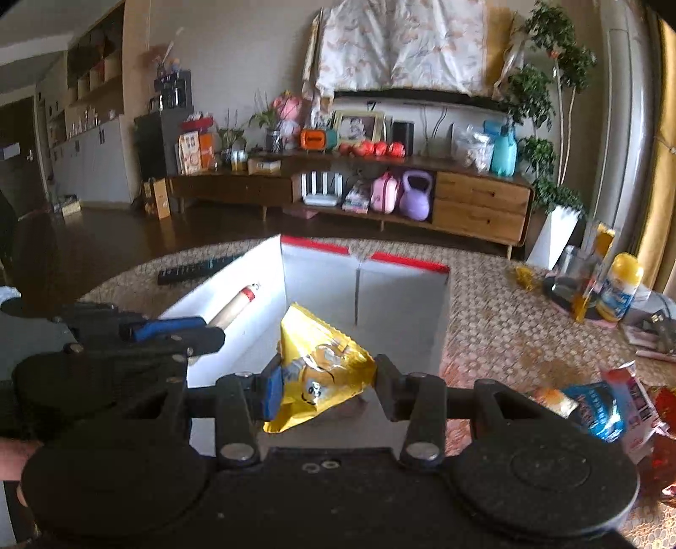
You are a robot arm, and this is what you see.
Q1. Along the viewing direction, how far away is the point at <295, 226>?
A1. 1.9 m.

Q2. Let me know the depth of the point at <446, 55>.
A2. 1.2 m.

Q3. Q: distance between the point at <295, 416> and the point at <446, 55>?
A3. 1.8 m.

Q4. Does the point at <81, 367> or the point at <468, 73> sit farther from the camera?
A4. The point at <468, 73>.

Q5. Distance of the point at <575, 237> from the lens?
A5. 1.3 m.

Q6. Depth ordering question: the point at <199, 223> in front of the point at <295, 416> relative to the camera?
A6. No.

Q7. What is the distance between the point at <199, 223> and the point at <295, 226>, measured point to point?
A7. 0.7 m.

